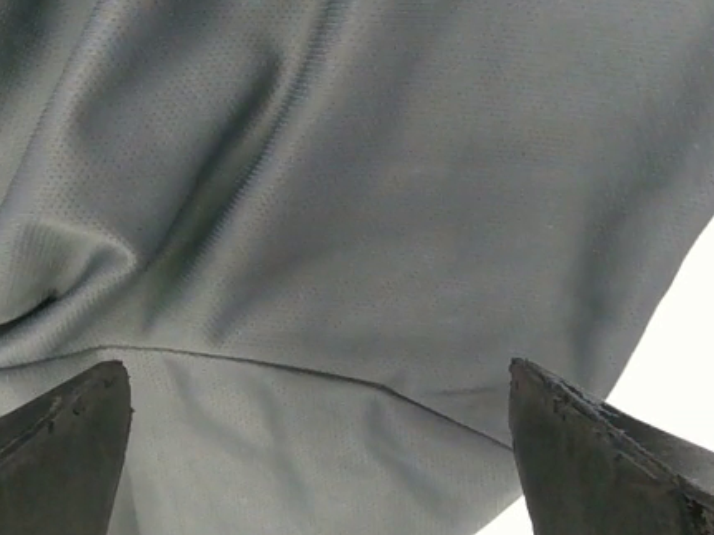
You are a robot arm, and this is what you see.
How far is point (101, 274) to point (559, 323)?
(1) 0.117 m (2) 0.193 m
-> (1)
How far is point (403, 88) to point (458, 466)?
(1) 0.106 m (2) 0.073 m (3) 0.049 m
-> (1)
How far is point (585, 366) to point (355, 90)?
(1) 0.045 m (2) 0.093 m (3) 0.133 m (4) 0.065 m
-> (2)
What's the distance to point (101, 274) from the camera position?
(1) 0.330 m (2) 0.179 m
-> (2)
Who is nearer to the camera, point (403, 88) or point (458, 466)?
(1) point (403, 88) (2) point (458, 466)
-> (1)
